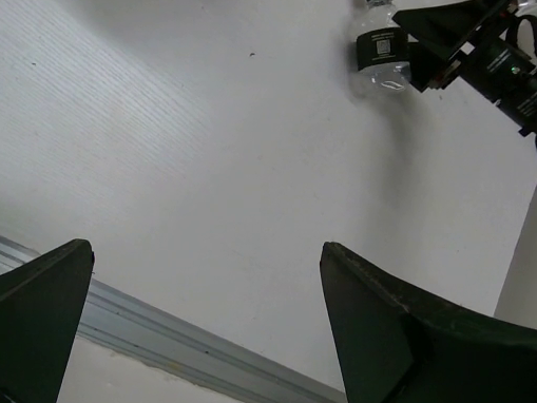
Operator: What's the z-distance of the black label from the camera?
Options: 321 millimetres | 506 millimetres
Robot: 506 millimetres
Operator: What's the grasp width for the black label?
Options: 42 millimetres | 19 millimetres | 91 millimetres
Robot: 42 millimetres
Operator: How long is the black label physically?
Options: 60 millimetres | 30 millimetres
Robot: 60 millimetres
